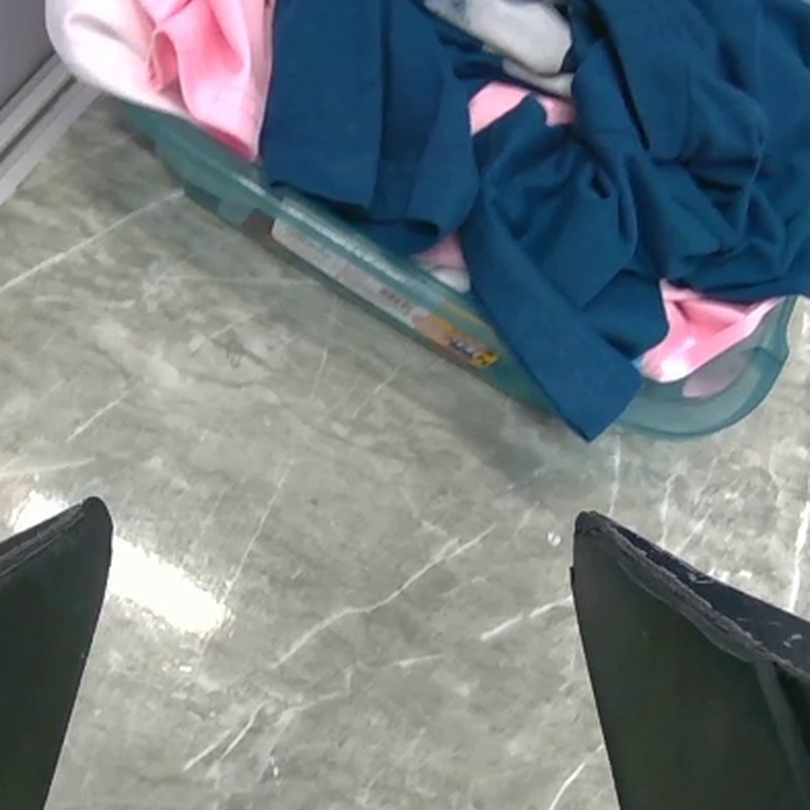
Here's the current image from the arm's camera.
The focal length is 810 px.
Input: As a diptych made by cutting this image in two, which panel shows the part of the navy shirt at column 600, row 118, left or right?
Output: Right
Input: If a marble started at the navy shirt at column 600, row 118 and rolled straight toward the right edge of the photo, would it cross the photo's centre line?
Output: No
Input: If the image were cropped to keep only x < width / 2, would the part of the pink shirt at column 209, row 25 be cut out?
Output: No
